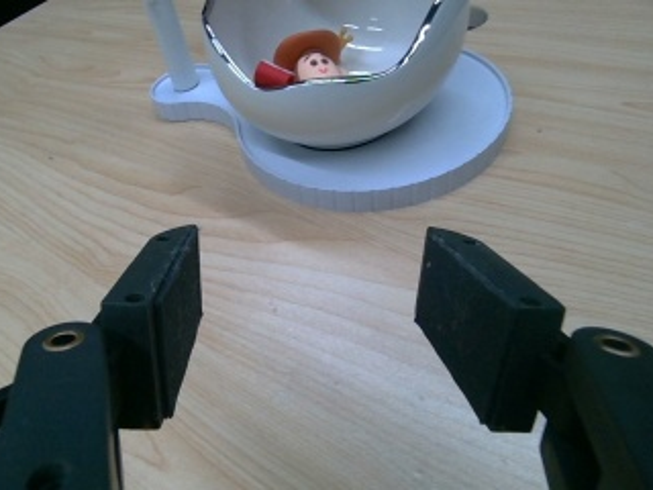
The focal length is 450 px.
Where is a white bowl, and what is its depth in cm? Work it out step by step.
Pixel: (327, 113)
Edge pixels: (215, 74), (445, 74)
Size in pixels = 445 − 215 = 230 px
Physical size ≈ 11.3 cm
Depth = focal length × physical size ÷ size in pixels = 450 × 11.3 ÷ 230 = 22.1 cm
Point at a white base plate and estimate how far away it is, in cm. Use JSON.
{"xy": [388, 174], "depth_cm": 23.5}
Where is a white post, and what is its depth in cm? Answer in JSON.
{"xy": [172, 33], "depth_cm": 30.9}
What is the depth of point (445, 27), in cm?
19.6
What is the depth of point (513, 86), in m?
0.286
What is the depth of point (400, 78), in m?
0.199
